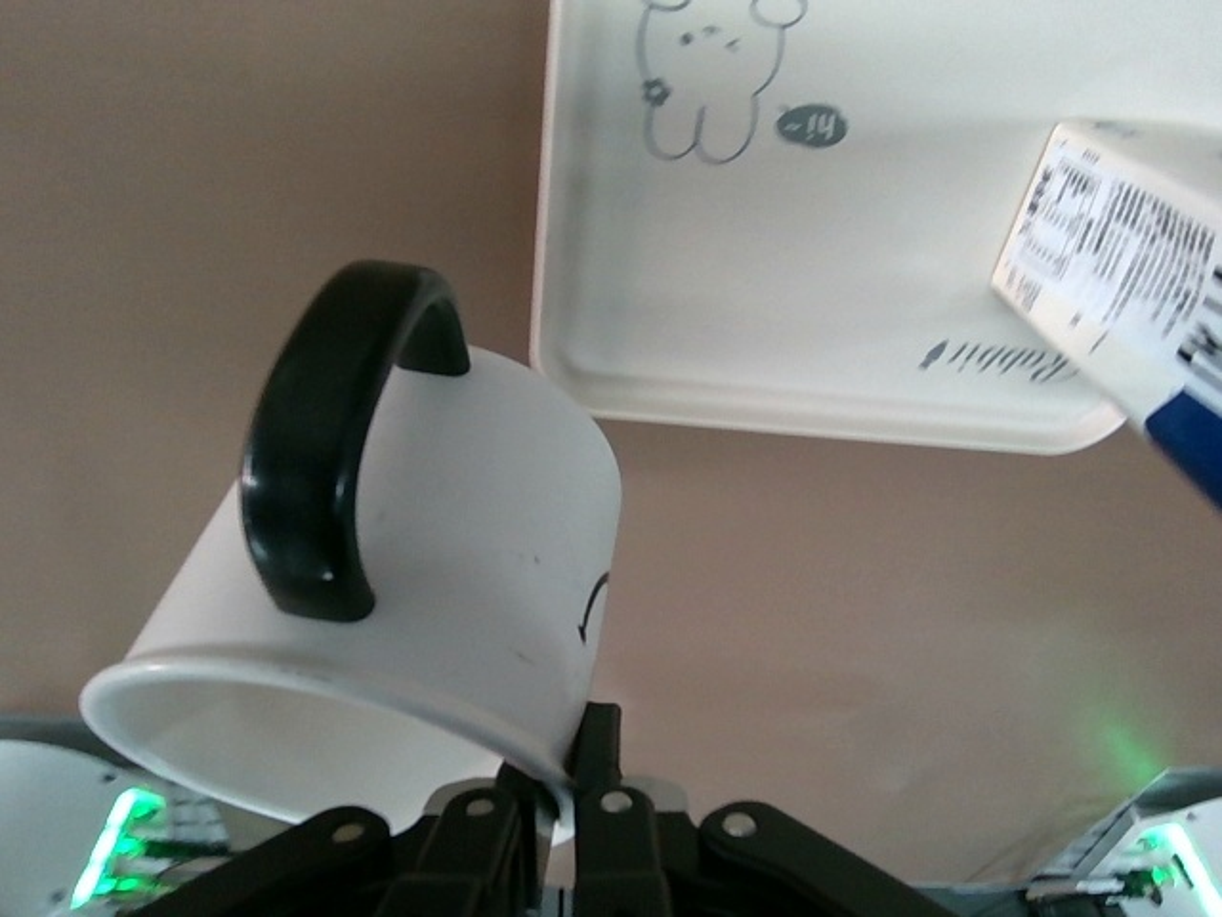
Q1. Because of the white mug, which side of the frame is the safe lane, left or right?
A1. right

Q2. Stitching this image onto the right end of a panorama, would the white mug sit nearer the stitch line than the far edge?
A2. yes

